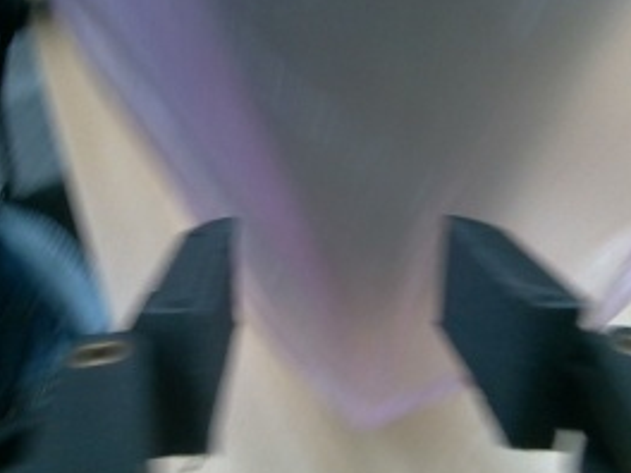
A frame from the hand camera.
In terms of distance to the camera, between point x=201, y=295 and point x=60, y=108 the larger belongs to point x=60, y=108.
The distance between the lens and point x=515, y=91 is 10.2 in.
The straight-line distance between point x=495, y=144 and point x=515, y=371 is 8.0 in.
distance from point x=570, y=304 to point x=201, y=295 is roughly 2.0 in
